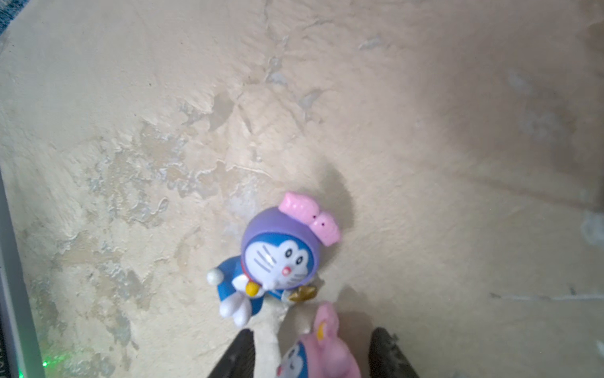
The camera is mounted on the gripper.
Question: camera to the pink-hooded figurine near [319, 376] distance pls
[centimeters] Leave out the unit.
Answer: 7.7

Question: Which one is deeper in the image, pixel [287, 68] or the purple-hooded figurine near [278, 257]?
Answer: pixel [287, 68]

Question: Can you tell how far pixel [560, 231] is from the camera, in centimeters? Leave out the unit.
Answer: 8.4

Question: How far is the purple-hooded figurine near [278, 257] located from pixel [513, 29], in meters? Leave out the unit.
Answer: 0.120

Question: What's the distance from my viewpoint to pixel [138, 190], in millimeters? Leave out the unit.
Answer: 153

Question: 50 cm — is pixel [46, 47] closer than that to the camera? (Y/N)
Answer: Y

